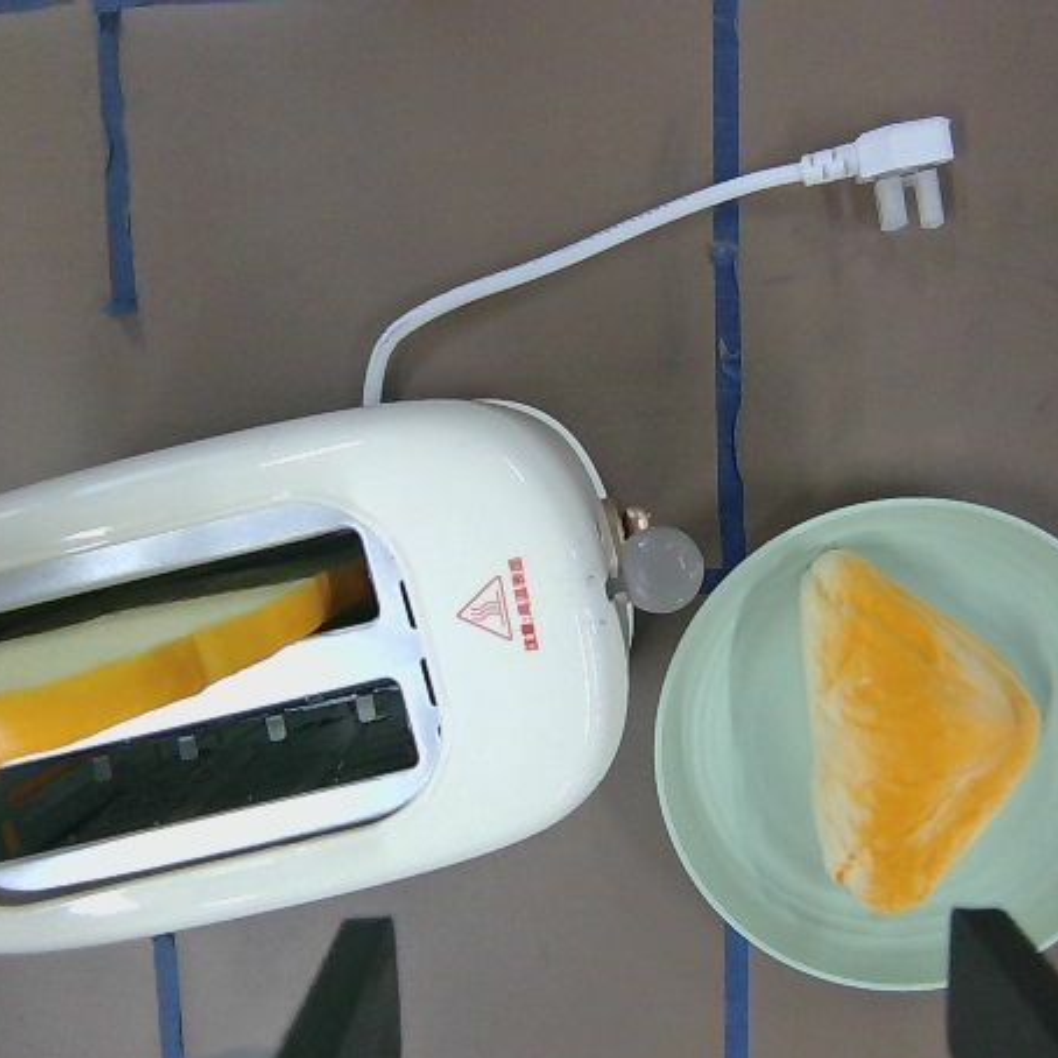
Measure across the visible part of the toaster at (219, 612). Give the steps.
Real size ~ 12.9 cm
Opposite edges: (183, 447), (285, 904)
Apparent size = sqrt((285 - 183)**2 + (904 - 447)**2) = 468 px
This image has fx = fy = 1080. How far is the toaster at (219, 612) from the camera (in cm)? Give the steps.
Distance = focal length * real size / apparent size = 1080 * 12.9 / 468 = 29.8 cm
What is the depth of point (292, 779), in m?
0.320
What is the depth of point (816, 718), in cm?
41.5
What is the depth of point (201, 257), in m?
0.435
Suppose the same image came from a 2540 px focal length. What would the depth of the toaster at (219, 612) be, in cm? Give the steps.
Distance = focal length * real size / apparent size = 2540 * 12.9 / 468 = 70.0 cm
